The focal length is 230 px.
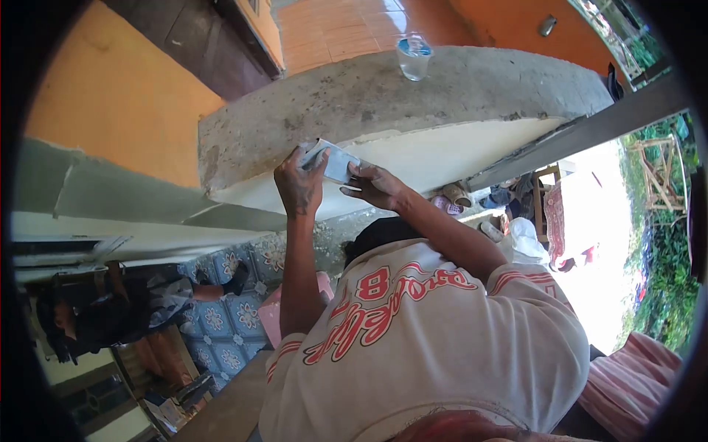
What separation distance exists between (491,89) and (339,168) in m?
0.399

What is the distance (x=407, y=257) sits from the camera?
1.285ft

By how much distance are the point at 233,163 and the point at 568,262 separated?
2032 millimetres

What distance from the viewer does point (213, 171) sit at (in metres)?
0.428

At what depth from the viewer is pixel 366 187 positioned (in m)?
0.477

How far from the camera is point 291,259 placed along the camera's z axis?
1.229 feet

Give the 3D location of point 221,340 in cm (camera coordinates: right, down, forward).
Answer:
(-128.5, 107.6, 161.9)

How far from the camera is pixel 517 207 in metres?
1.393

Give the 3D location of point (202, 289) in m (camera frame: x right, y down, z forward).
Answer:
(-1.414, 0.584, 1.621)

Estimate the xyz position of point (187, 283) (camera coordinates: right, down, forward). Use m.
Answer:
(-1.081, 0.370, 1.089)

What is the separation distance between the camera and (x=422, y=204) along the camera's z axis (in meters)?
0.429

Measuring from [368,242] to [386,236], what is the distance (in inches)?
1.72

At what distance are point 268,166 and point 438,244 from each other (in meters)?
0.368

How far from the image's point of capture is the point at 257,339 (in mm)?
1574

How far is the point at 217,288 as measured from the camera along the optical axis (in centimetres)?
159.0

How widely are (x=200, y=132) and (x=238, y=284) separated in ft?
4.831

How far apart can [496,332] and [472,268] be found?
0.247 m

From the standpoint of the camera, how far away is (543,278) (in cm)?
26.6
